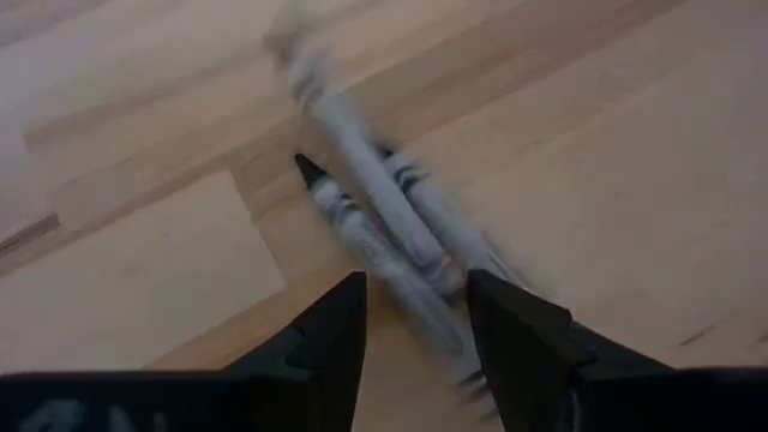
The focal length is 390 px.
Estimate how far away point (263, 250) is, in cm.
11.5
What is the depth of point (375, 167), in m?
0.12
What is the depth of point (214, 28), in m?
0.12
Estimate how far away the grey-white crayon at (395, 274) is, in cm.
11.5
